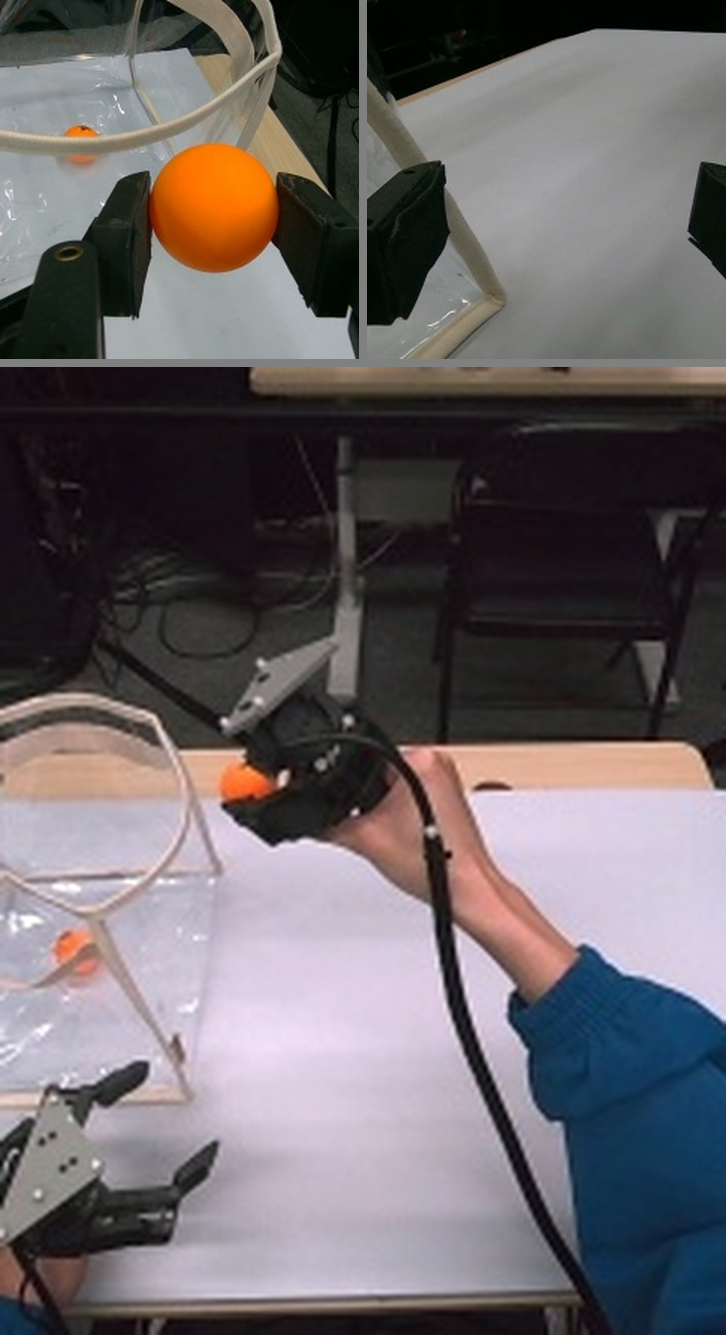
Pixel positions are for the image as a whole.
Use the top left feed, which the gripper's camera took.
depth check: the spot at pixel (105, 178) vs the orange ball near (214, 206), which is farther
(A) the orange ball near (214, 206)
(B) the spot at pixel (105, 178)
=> B
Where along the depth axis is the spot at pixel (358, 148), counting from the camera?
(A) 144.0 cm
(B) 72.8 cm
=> A
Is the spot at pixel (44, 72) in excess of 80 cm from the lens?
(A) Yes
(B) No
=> B
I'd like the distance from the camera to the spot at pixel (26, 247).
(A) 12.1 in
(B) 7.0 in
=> A
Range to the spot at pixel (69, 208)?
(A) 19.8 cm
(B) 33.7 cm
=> B
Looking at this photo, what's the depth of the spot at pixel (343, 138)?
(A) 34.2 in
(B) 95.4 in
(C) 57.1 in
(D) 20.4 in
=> C
